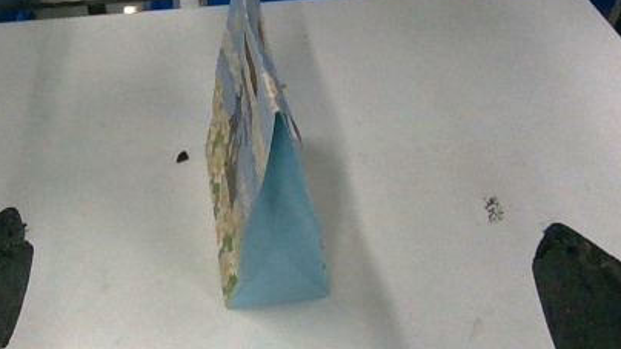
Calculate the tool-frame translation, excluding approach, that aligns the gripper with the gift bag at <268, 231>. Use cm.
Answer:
Go 0.9 centimetres to the right and 13.8 centimetres down.
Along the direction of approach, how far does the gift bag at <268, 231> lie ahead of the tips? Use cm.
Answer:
The gift bag at <268, 231>: 14.8 centimetres.
